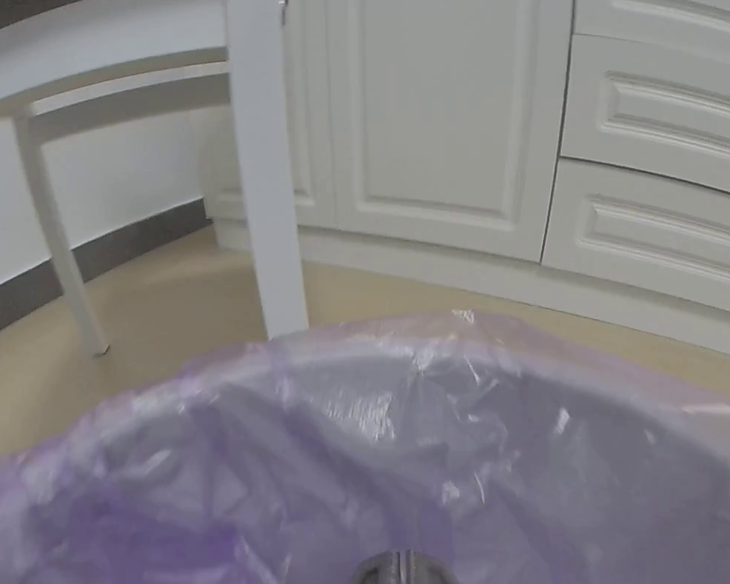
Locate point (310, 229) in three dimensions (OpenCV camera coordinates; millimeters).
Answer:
(-118, -136, 841)

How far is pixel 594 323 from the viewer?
603 mm

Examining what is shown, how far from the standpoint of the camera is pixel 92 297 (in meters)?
0.793

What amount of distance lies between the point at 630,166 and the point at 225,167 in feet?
2.672

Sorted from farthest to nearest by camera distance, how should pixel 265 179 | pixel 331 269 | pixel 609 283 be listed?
1. pixel 331 269
2. pixel 609 283
3. pixel 265 179

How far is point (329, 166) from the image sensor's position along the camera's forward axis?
2.450ft

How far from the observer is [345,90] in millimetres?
665

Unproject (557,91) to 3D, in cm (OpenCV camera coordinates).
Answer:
(27.2, -30.4, 50.3)

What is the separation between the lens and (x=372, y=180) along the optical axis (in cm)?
71.7

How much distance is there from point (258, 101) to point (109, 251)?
0.981 metres

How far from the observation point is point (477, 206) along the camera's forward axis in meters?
0.640

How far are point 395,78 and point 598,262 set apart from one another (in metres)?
0.452

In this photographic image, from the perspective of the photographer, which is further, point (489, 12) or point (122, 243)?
point (122, 243)

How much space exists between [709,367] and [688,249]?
0.197 meters

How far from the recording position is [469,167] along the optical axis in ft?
2.029

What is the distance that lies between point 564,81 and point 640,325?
0.418m

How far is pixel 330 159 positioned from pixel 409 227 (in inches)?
7.96

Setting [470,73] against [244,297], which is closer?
[470,73]

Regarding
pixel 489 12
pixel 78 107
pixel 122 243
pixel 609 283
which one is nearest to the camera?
pixel 78 107

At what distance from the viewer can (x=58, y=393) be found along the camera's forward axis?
0.483 m

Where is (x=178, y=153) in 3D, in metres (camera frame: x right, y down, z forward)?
(-0.548, -0.418, 1.071)

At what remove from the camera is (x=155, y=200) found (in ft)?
3.413

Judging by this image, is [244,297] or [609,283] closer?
[609,283]
